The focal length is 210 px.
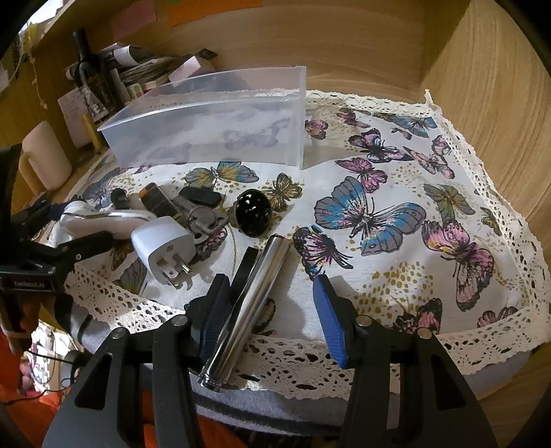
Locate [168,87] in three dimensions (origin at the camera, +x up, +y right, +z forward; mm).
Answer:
(244, -177, 277)

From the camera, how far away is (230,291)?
0.404ft

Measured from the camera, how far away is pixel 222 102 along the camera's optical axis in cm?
15.8

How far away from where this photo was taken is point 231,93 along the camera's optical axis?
0.31 metres

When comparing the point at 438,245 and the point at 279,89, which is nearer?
the point at 438,245

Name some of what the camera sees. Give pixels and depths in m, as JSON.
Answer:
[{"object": "butterfly-print cloth", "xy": [406, 241], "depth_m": 0.130}, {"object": "chrome metal cylinder", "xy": [251, 310], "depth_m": 0.112}]

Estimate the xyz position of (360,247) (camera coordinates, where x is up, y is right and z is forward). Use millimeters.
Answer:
(-13, 63, 141)

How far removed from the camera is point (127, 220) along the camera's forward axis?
0.14m

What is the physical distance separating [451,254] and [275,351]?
6.04 inches

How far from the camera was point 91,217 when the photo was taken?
0.425 ft

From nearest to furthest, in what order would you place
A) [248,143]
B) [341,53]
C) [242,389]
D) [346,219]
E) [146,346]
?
1. [146,346]
2. [242,389]
3. [346,219]
4. [248,143]
5. [341,53]

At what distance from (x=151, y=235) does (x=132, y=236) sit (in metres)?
0.02

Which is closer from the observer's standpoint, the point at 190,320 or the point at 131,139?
the point at 190,320

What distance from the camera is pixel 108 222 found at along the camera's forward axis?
13.7cm

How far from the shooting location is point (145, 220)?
0.480 ft

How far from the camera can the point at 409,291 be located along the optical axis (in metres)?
0.12

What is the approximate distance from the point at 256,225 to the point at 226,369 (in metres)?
0.10

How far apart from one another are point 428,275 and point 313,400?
0.11 m
